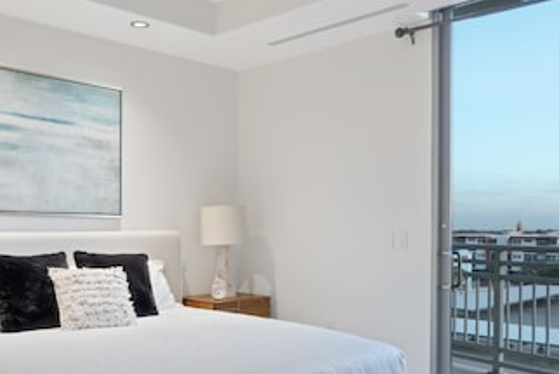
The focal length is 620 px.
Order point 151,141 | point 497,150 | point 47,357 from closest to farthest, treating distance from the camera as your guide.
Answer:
point 47,357, point 497,150, point 151,141

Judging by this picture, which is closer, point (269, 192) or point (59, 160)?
point (59, 160)

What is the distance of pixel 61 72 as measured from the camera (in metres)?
4.18

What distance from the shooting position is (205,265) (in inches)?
198

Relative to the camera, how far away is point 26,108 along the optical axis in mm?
3955

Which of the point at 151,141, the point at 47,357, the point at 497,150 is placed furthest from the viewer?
the point at 151,141

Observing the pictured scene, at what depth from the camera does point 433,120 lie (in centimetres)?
414

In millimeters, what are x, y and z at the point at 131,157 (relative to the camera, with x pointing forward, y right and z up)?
(4550, -1088, 211)

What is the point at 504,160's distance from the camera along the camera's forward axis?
394cm

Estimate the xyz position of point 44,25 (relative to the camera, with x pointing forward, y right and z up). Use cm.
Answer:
(410, -154, 105)

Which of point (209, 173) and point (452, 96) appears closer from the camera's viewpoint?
point (452, 96)

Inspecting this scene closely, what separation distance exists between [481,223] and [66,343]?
2620 millimetres

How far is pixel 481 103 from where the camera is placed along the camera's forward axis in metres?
4.07

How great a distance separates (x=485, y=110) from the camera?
160 inches

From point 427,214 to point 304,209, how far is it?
1.07 metres

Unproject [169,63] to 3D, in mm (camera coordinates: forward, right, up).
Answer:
(4870, -855, 943)

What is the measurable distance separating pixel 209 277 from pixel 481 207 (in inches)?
86.9

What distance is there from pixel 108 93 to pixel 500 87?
8.57 feet

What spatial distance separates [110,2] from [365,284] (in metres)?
2.50

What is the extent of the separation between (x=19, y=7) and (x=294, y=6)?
5.44 feet

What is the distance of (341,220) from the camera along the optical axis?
460 cm

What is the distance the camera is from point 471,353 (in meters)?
4.12
